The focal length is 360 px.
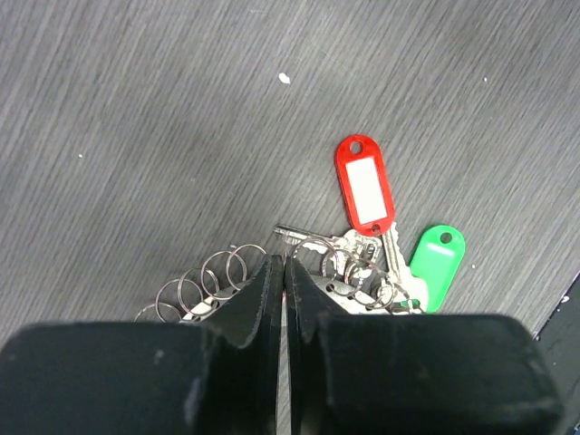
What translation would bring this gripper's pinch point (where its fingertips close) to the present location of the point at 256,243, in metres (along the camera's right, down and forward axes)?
(-0.013, -0.007, 0.021)

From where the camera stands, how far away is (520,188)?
0.180m

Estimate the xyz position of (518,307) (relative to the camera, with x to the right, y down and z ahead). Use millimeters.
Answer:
(124, 48, 192)

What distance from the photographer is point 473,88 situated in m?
0.168

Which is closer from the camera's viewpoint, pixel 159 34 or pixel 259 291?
pixel 259 291

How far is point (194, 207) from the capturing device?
0.539ft

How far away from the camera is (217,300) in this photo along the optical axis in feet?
0.558

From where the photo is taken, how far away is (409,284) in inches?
7.08

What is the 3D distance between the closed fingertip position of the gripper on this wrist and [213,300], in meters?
0.045

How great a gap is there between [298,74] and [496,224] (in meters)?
0.124

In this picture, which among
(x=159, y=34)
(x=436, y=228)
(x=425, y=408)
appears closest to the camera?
(x=425, y=408)

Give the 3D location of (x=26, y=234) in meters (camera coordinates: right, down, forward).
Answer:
(-0.119, 0.007, 0.158)

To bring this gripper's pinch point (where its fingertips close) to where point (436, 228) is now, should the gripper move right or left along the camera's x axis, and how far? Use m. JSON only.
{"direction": "right", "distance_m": 0.075}

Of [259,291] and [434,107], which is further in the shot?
[434,107]

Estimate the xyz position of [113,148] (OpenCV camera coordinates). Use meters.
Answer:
(-0.078, -0.031, 0.156)

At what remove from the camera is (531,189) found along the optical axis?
181 millimetres

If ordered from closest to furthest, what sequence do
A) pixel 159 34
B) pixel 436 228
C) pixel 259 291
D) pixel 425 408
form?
pixel 425 408
pixel 259 291
pixel 159 34
pixel 436 228

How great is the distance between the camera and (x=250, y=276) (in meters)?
0.173

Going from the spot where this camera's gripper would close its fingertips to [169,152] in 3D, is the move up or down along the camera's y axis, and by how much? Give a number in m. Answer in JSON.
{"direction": "up", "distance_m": 0.048}

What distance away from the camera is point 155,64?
0.498 feet

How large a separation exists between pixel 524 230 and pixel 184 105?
0.180 meters

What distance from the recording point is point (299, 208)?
0.556ft

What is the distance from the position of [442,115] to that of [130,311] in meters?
0.176

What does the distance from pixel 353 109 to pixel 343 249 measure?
6.7 cm

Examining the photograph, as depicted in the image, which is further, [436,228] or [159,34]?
[436,228]

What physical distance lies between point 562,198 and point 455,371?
19.9cm
